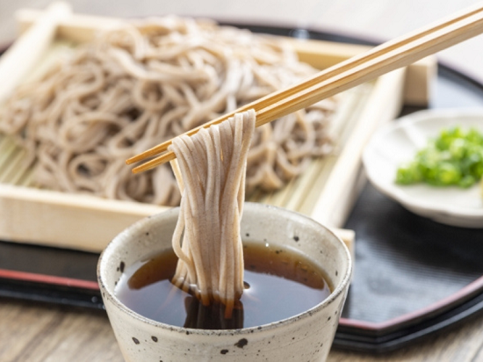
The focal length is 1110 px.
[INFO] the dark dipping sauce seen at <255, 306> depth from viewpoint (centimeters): 38.3
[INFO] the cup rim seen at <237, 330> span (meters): 0.080
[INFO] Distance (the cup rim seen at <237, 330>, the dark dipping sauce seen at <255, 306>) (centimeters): 4.3
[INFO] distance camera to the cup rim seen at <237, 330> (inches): 13.4
